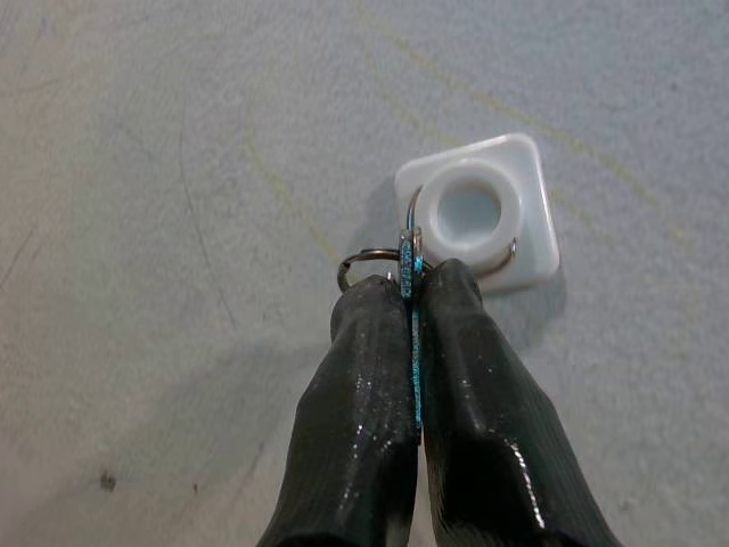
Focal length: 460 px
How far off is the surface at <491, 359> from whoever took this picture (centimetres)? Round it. Approximately 7 centimetres.
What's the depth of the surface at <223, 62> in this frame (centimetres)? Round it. Maybe 18 centimetres.
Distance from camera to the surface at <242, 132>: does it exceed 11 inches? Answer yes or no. no
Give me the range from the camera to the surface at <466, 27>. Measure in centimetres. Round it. Estimated at 14 centimetres.
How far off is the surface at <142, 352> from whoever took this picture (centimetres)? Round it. It's about 17 centimetres away.
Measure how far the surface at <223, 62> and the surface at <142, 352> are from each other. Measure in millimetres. I get 116 millimetres.
